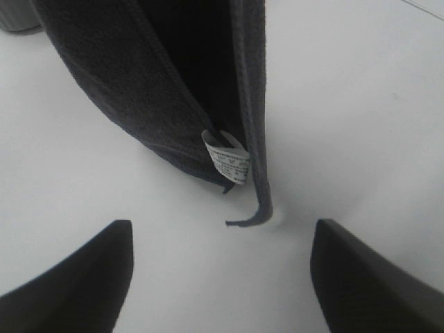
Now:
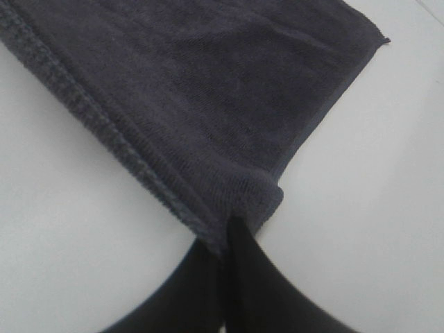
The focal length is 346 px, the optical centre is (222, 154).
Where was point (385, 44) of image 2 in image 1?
out of view
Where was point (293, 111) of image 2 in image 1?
out of view
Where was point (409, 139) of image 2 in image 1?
out of view
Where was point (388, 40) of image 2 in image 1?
out of view
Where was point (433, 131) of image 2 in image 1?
out of view
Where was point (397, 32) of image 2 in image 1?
out of view
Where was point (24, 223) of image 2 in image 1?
out of view
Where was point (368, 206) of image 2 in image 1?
out of view
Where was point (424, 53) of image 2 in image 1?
out of view
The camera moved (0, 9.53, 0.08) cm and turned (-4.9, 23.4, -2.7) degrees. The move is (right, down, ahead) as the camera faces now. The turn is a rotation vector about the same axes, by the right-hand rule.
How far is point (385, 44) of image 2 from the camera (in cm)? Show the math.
In image 1: out of view, so can't triangulate
Estimated depth ≈ 31.4 cm
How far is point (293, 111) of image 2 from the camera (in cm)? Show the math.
In image 1: out of view, so can't triangulate
Estimated depth ≈ 24.4 cm
